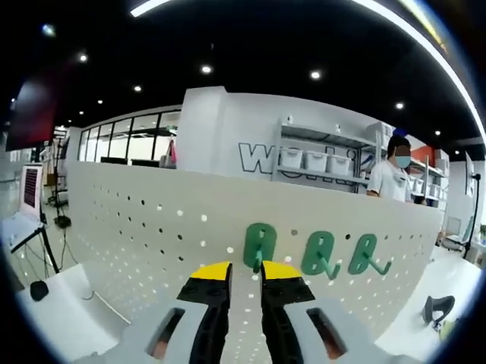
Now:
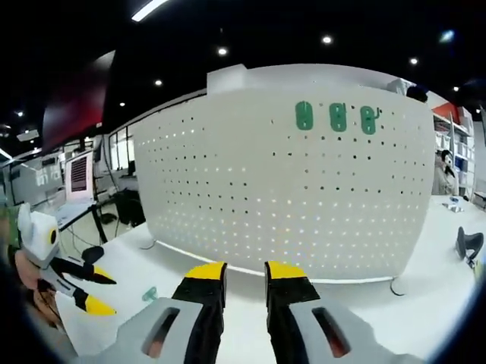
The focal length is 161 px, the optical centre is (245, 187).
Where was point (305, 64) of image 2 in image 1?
[286, 96]
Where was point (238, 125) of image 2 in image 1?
[156, 232]
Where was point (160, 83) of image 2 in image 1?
[140, 89]
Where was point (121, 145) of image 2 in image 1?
[92, 143]
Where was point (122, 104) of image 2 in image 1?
[100, 102]
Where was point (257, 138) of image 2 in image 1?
[182, 261]
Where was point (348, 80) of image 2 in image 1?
[327, 119]
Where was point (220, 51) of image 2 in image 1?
[204, 69]
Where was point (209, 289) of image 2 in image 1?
on the gripper
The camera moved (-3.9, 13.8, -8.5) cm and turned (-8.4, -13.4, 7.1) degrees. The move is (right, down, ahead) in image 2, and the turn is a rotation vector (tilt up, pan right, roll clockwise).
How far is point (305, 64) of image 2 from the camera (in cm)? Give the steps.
Match in image 1: (286, 96)
Lens distortion: too large to triangulate
Depth by eye ≈ 207.9 cm
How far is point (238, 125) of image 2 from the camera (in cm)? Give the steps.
Match in image 1: (156, 232)
Lens distortion: too large to triangulate
Depth by eye ≈ 25.5 cm
